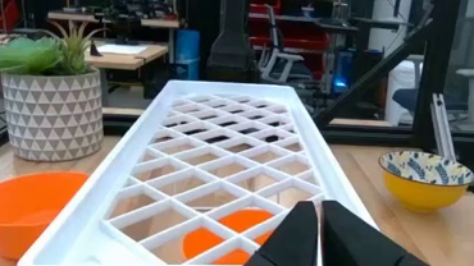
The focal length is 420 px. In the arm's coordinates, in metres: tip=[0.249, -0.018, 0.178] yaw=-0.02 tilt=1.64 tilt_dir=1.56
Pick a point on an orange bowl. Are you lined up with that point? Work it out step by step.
Orange bowl: pixel (16, 209)
Going straight down, the gripper lands: below the picture
Gap right in the picture ≈ -0.278 m
Gap up in the picture ≈ 0.295 m
Picture right, in the arm's axes = (cos(yaw), sin(yaw)) = (cos(-0.02), sin(-0.02)) = (1.000, -0.020)
Picture up, in the arm's axes = (-sin(yaw), cos(yaw)) = (0.020, 1.000)
Move = gap right · picture right + gap up · picture up = -0.278 · (1.000, -0.020) + 0.295 · (0.020, 1.000) = (-0.272, 0.301) m
New position = tip + move = (0.249, -0.018) + (-0.272, 0.301) = (-0.023, 0.283) m
Length of the move = √((-0.272)² + 0.301²) = 0.406 m
Lined up (within 0.02 m)? 0.406 ≥ 0.02, so no
